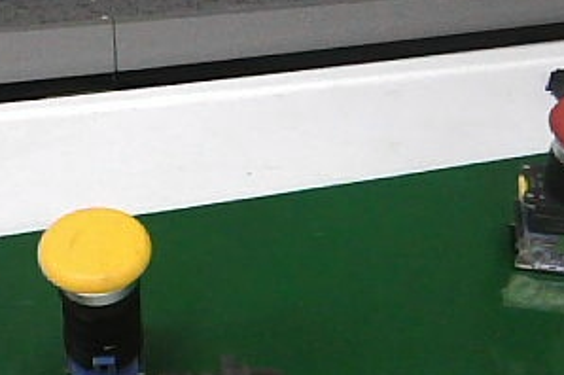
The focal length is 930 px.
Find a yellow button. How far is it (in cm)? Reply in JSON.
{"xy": [95, 249], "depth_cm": 30.4}
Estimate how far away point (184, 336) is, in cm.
37.8
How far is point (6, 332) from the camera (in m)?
0.38
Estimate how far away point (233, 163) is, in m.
0.55
